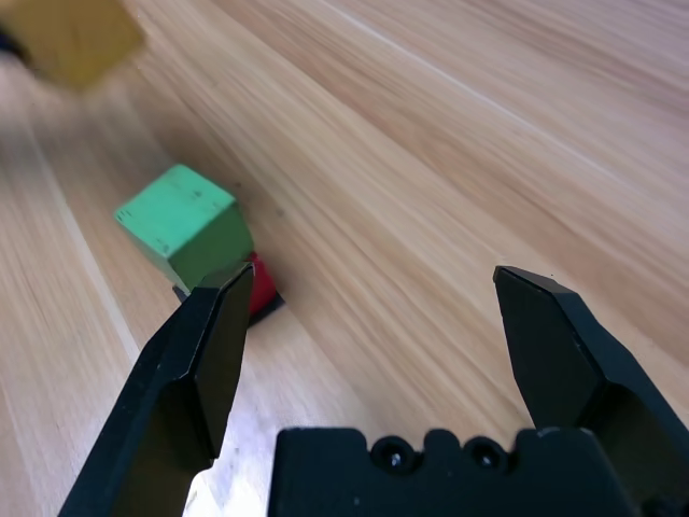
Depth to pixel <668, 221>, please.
252 millimetres
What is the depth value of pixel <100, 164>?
325 millimetres
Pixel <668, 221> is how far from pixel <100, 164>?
390 millimetres
